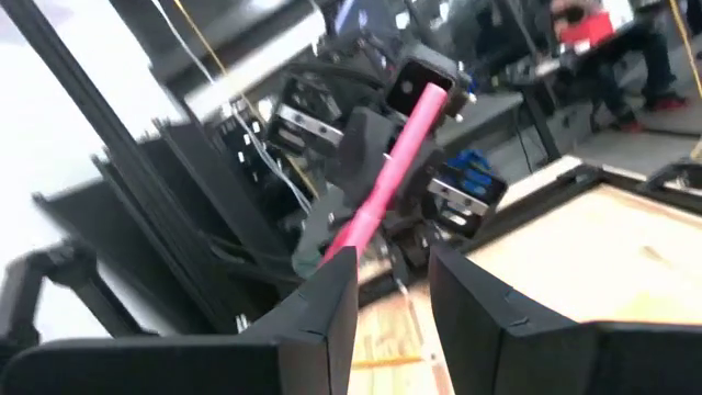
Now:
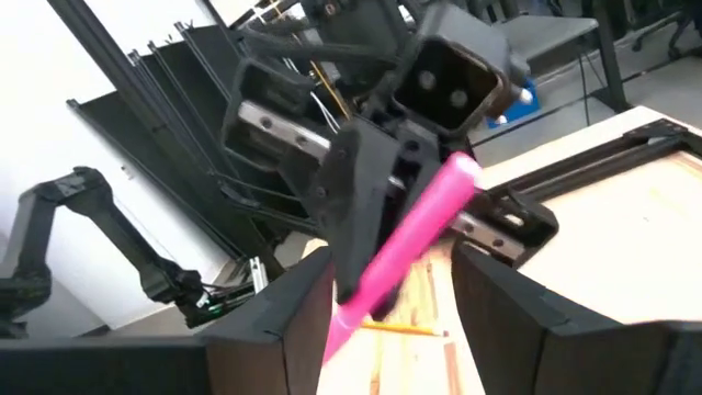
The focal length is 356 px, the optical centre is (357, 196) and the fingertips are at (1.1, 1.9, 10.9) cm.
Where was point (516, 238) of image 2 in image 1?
[480, 200]
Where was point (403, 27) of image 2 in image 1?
[383, 71]
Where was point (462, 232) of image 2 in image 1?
[440, 194]
